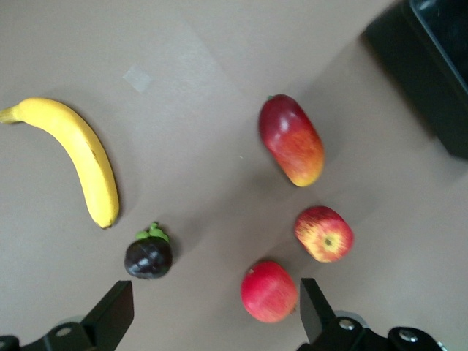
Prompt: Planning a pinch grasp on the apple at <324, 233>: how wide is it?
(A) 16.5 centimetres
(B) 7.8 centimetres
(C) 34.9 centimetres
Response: B

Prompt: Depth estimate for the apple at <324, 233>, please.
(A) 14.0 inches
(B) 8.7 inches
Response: A

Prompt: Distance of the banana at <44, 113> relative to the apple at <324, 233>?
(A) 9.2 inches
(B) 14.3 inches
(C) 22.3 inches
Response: B

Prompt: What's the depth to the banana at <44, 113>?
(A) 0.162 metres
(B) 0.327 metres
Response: B

